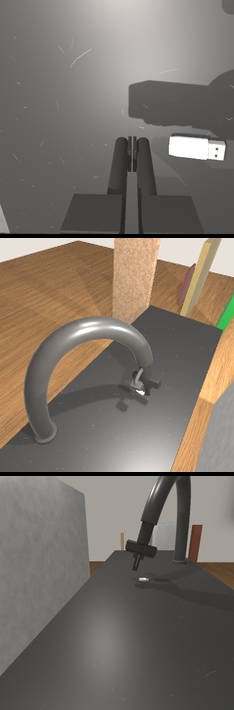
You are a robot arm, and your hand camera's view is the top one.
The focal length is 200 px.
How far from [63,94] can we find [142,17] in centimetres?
9.5

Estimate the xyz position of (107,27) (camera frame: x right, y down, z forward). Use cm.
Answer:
(-0.7, -6.8, 15.1)

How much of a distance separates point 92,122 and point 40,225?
0.182m

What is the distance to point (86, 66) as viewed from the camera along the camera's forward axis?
168mm

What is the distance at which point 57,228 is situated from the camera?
0.853 feet

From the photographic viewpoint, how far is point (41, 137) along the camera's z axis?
0.214 meters

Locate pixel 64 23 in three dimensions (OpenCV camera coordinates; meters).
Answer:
(-0.042, -0.075, 0.161)

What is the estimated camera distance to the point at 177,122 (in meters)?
0.158

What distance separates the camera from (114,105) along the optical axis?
6.76 inches

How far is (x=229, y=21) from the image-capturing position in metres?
0.124

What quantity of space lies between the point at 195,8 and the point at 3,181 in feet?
0.931

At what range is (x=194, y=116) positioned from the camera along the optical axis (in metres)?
0.152

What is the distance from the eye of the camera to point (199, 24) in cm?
13.0

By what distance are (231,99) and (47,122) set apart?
0.166 m

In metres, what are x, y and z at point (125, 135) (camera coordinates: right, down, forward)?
(0.007, 0.017, 0.179)

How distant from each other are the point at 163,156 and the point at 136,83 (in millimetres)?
68

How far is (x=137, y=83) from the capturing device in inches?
6.22
